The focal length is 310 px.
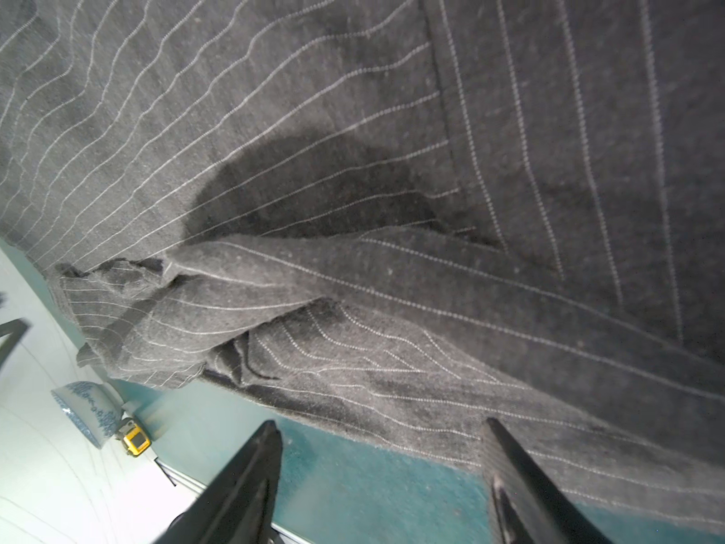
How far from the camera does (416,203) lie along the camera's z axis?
0.099 meters

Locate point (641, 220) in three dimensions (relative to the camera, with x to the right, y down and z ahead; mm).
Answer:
(67, -12, 71)

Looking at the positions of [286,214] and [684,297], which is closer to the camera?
[684,297]

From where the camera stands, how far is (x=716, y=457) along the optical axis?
0.071 metres

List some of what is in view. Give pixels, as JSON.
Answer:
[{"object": "hem", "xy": [400, 330]}]

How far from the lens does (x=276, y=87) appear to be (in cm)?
10.4

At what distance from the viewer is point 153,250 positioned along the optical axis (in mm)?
210

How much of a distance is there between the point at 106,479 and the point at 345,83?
0.819 meters

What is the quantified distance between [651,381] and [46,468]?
831mm

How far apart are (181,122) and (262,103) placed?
0.183ft

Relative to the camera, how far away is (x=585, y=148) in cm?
7.0

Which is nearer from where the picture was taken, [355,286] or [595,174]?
[595,174]

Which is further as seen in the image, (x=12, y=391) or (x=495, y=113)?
(x=12, y=391)

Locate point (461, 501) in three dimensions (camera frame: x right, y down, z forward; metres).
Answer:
(0.055, 0.118, 0.169)

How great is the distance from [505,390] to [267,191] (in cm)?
11.9

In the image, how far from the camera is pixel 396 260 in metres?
0.094

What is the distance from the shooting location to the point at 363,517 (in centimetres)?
24.8

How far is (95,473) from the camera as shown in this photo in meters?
0.595
